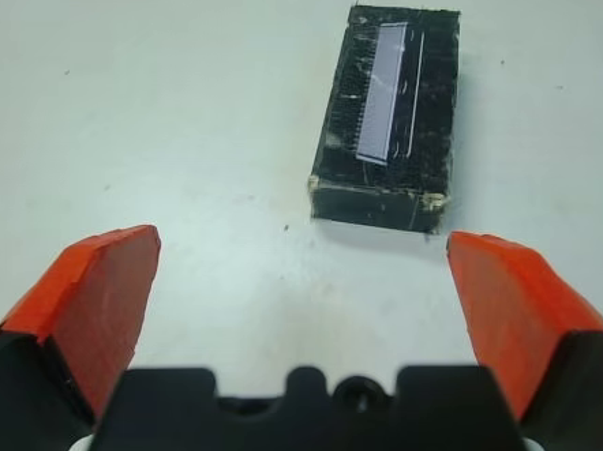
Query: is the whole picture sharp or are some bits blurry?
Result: it's a bit soft overall, and the dark gripper parts along the bottom edge are blurry.
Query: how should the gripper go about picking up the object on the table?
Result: line the jaws up with its two long sides and close them gently around it.
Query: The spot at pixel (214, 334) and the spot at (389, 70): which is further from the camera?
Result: spot at (389, 70)
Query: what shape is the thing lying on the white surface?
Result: a rectangular block
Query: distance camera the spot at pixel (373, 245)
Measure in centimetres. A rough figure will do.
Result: 18
